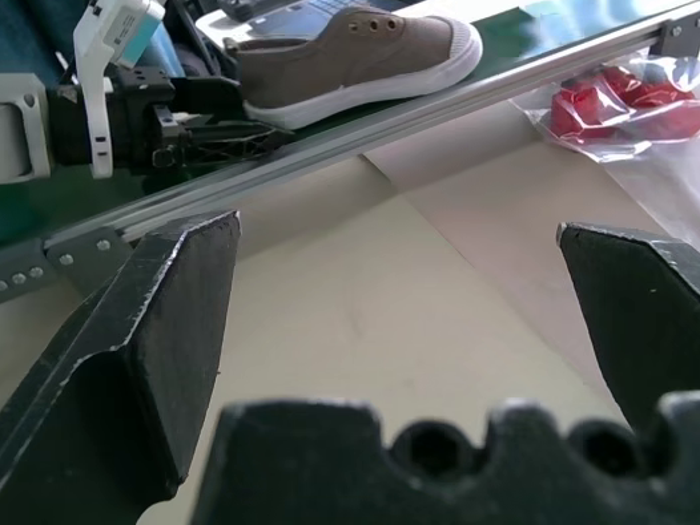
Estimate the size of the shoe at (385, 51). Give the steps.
True size ≈ 15.9 cm
Edge pixels: (243, 90), (474, 28)
Size in the image = √((474 − 243)² + (90 − 28)²) = 239 px
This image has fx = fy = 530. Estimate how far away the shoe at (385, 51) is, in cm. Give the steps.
Depth = focal length × true size ÷ size in the image = 530 × 15.9 ÷ 239 = 35.3 cm
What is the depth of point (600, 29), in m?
0.387
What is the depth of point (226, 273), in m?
0.096
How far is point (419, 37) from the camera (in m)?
0.339
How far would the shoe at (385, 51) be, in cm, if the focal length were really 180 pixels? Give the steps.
Depth = focal length × true size ÷ size in the image = 180 × 15.9 ÷ 239 = 12.0 cm
